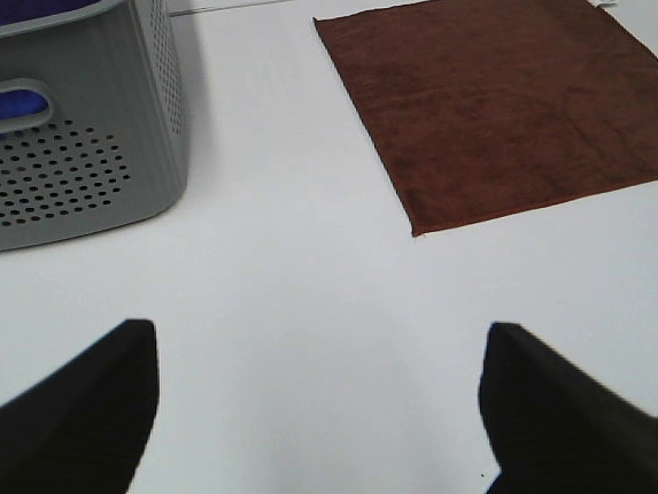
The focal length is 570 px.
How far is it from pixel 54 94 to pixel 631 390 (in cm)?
41.4

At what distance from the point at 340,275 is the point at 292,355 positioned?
0.07 m

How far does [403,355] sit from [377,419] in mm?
49

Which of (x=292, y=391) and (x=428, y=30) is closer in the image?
(x=292, y=391)

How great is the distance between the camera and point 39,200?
41.2 cm

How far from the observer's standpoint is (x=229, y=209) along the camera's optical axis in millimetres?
480

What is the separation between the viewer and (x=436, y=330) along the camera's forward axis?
408 millimetres

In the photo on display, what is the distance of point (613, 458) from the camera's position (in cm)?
7.6

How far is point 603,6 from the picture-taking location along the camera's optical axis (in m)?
0.67

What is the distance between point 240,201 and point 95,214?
0.12 metres

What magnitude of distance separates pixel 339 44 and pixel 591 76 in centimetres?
26.9

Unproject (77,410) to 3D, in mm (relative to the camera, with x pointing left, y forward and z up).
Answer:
(37, 85, -24)

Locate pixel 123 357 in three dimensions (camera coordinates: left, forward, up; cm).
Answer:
(3.6, 10.1, -1.9)

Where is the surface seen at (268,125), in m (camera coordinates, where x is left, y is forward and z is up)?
(0.059, 0.546, 0.118)

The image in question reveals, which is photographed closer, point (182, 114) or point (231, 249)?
point (231, 249)

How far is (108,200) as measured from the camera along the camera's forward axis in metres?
0.44

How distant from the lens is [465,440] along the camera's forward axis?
361 mm

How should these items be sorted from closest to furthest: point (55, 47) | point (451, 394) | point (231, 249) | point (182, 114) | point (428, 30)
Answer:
point (55, 47), point (451, 394), point (231, 249), point (182, 114), point (428, 30)

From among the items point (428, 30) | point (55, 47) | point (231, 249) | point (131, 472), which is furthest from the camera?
point (428, 30)

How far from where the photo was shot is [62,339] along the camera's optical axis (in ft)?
1.33

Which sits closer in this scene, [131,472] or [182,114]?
[131,472]

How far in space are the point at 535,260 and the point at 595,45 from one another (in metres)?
0.32

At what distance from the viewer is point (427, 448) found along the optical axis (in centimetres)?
35.8
